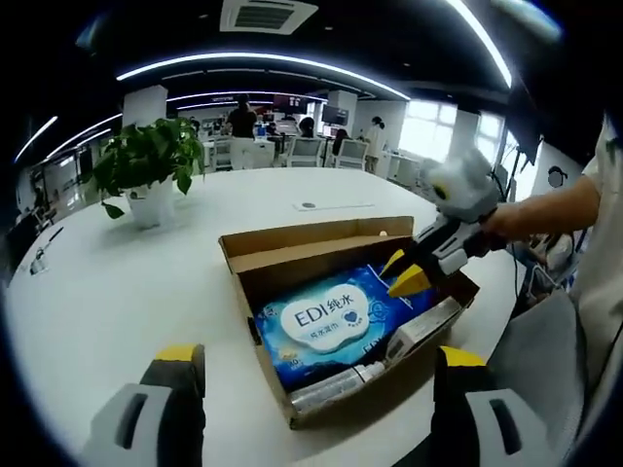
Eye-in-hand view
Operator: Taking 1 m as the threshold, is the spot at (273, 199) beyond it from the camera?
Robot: no
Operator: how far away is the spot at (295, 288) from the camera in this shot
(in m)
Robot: 0.254 m
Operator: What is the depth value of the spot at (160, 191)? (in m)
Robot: 0.386 m
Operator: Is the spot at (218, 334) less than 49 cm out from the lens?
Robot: yes
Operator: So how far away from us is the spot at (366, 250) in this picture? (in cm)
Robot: 28.9 cm
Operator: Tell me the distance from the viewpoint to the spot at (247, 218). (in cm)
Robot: 50.7 cm
